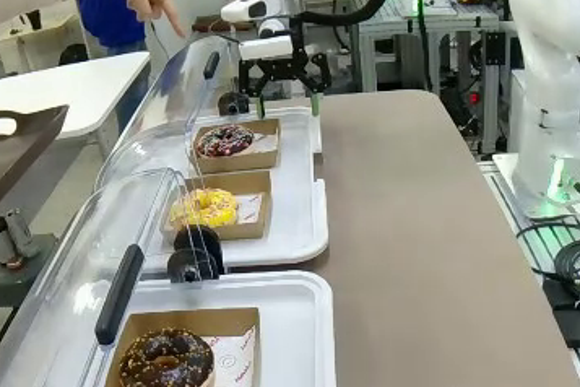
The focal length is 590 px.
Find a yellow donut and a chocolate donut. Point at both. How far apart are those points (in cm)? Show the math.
Yellow donut: pixel (205, 207), depth ~ 78.1 cm
Chocolate donut: pixel (168, 365), depth ~ 55.7 cm
Difference across the image ~ 17.0 cm
Depth difference = 78.1 - 55.7 = 22.4 cm
Straight-line distance = sqrt(difference across the image**2 + depth difference**2) = sqrt(17.0**2 + 22.4**2) = 28.1 cm
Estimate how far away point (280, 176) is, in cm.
86.0
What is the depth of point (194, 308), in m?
0.642
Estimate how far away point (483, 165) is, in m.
1.139
